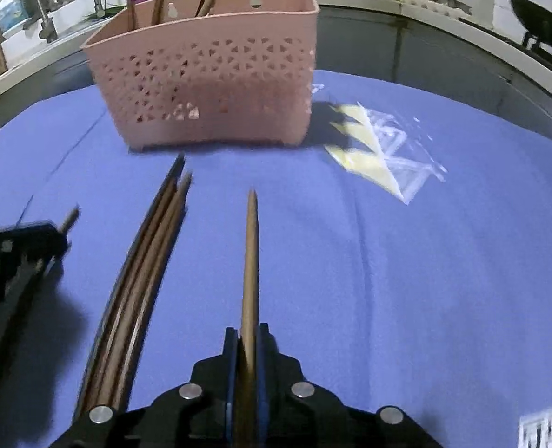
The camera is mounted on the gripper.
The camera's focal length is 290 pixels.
Can you tell me which is farther away, point (168, 238) or point (75, 361)?
Probably point (168, 238).
Let me know how far beyond point (444, 275) point (334, 94) sits along the viewing direction.
Point (334, 94) sits 14.9 centimeters further back.
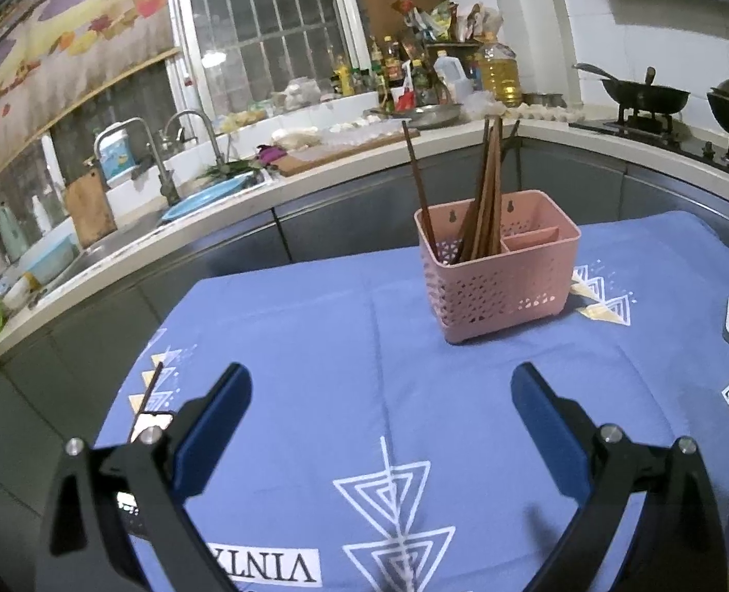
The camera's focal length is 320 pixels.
Can you tell me which is farther away, point (253, 175) or point (193, 274)?
Probably point (253, 175).
Let me know how far beyond point (527, 156) point (375, 11) sits along the viewing direction.
Point (375, 11) sits 13.4 centimeters further back.
